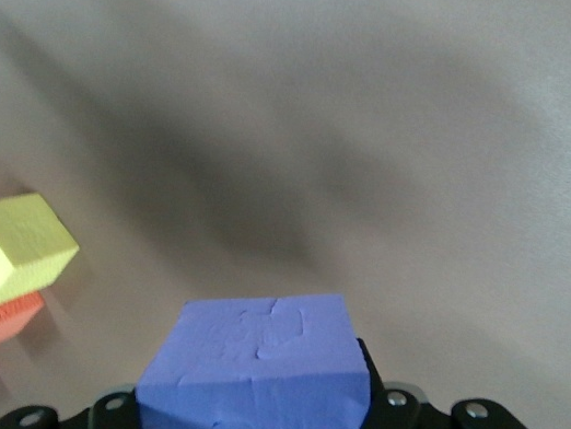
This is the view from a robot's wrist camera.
Estimate, in the real 3D scene, the distance from the spot at pixel 459,329 to the yellow block @ 9,246. (in inches) Just the number.
Answer: 13.2
Estimate the camera's range to the purple block @ 253,373. (in inches) Just the number.
Answer: 4.6
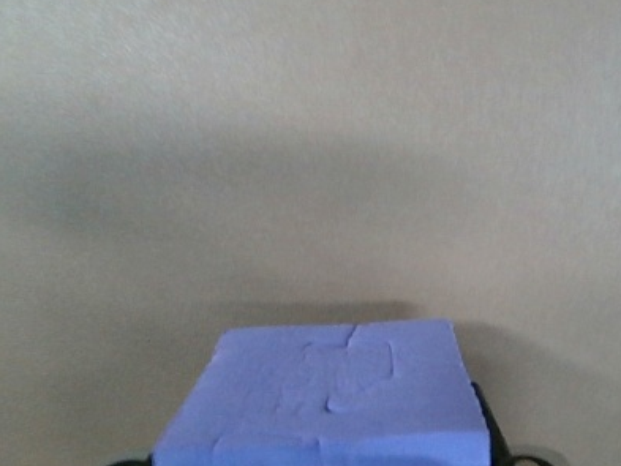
Estimate, in the real 3D scene, the distance from the purple block @ 321,427 to the spot at pixel 561,103. (in inches) Just the number.
Answer: 4.4
Estimate the camera's range to the purple block @ 321,427. (in inches) Just the number.
Answer: 4.8
